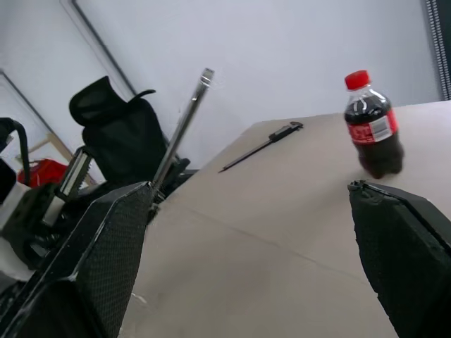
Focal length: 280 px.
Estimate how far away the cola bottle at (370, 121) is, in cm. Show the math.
True size ≈ 14.2 cm
Edges: (355, 72), (387, 172)
Size in pixels = √((387 - 355)² + (172 - 72)²) = 105 px
Distance from the camera = focal length · true size / size in pixels = 280 · 14.2 / 105 = 37.9 cm
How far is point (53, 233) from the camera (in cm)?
18.6
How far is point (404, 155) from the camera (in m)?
0.405
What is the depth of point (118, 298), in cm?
7.0
